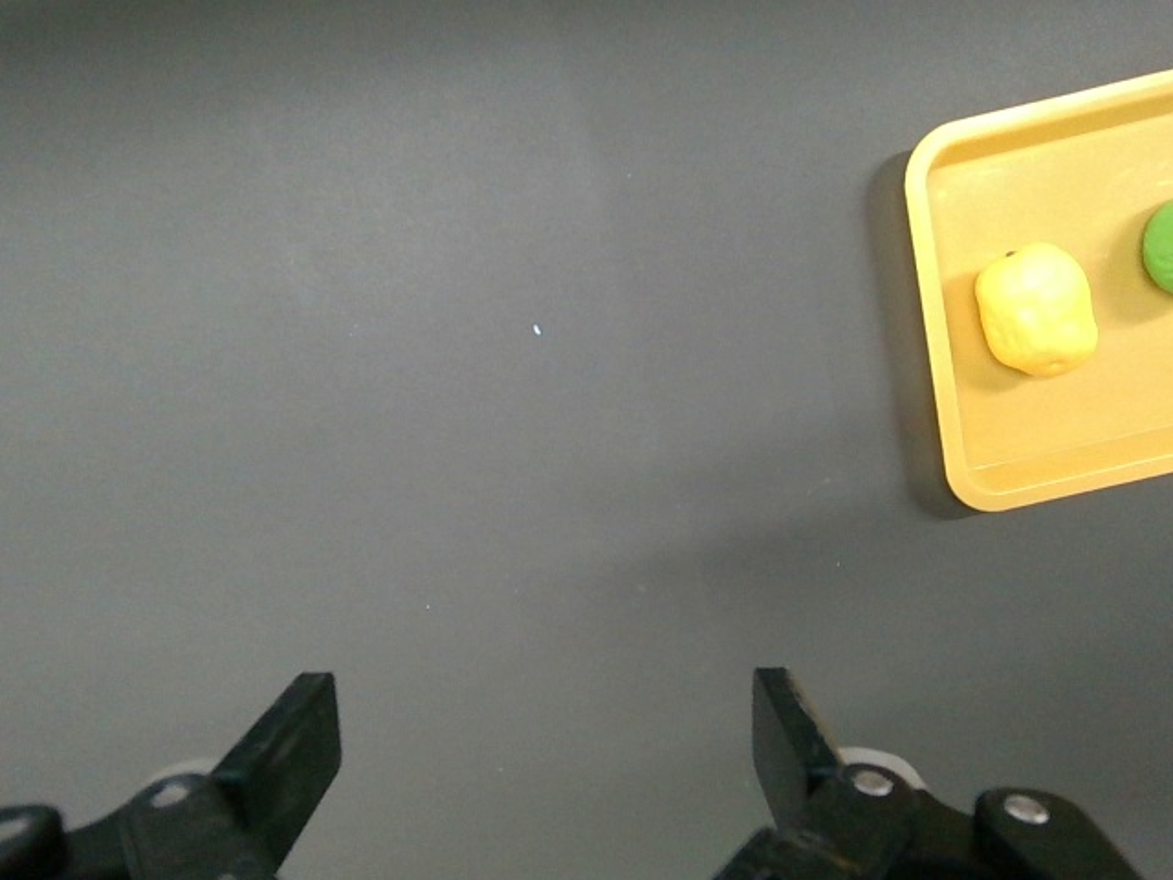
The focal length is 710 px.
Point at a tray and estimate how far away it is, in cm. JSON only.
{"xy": [1069, 173], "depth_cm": 48.3}
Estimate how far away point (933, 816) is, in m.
0.104
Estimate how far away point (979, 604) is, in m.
0.542
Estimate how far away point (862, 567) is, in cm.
53.5
